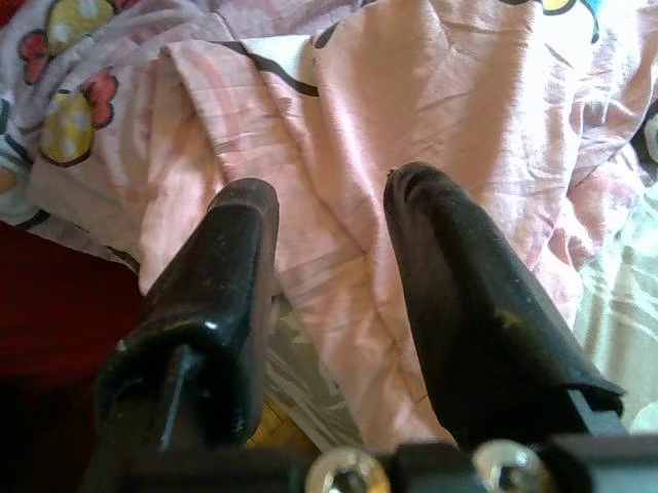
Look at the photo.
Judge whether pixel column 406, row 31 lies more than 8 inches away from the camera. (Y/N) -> Y
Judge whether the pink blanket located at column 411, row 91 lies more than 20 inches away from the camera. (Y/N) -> N
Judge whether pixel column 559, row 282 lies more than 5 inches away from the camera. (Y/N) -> Y
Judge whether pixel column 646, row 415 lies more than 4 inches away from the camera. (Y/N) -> Y
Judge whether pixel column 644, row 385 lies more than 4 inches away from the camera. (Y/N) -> Y
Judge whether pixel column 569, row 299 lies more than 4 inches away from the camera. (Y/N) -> Y
